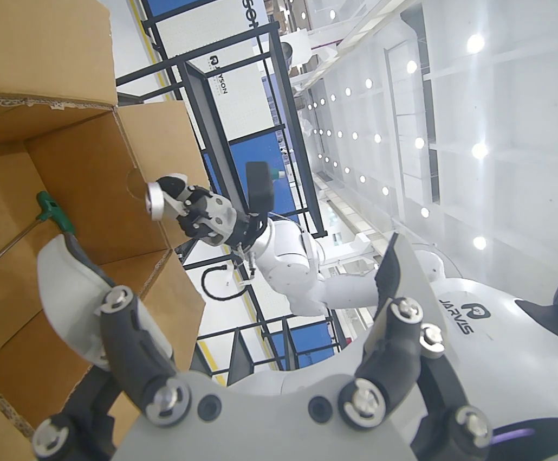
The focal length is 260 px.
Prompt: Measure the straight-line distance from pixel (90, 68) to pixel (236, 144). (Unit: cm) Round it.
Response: Straight line: 285 centimeters.

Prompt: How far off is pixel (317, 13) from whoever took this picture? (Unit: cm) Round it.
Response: The camera is 532 centimeters from pixel (317, 13).

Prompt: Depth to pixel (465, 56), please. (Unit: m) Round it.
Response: 3.89 meters.

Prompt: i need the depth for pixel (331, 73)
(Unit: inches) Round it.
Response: About 252 inches from the camera.

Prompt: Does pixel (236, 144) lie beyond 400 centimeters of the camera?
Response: nope

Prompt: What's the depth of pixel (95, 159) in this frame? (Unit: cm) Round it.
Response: Close to 36 centimeters.

